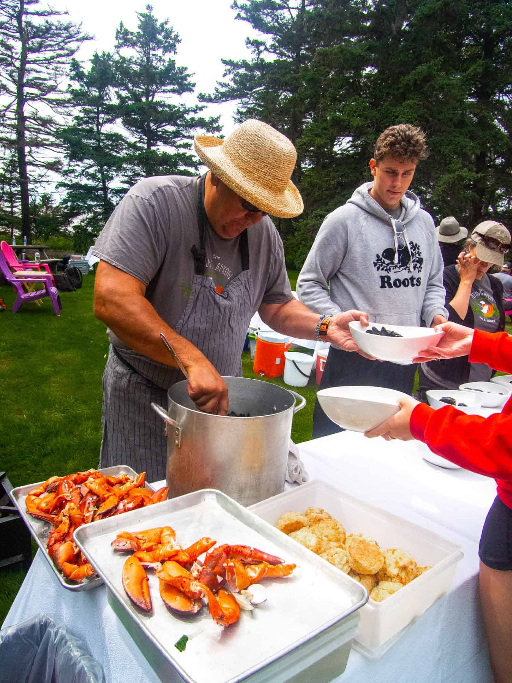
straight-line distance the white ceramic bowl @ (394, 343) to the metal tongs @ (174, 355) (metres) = 0.75
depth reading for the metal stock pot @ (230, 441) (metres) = 1.45
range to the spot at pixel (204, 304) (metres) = 2.06
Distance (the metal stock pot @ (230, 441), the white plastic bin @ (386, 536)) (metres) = 0.48
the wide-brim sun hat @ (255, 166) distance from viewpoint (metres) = 1.86
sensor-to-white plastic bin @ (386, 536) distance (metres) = 1.55
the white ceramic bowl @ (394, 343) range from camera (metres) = 1.96
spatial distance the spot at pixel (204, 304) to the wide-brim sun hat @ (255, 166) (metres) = 0.49
